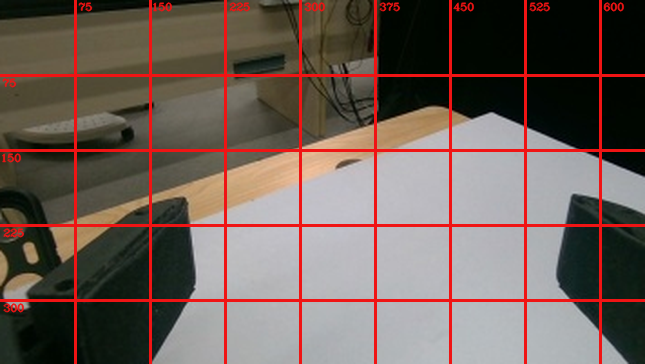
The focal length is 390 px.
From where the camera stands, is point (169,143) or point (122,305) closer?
point (122,305)

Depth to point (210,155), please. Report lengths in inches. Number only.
66.9

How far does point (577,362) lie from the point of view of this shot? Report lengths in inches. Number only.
10.1

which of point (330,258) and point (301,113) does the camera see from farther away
point (301,113)

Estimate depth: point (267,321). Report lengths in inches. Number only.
11.1

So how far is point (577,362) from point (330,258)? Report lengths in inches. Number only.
7.6

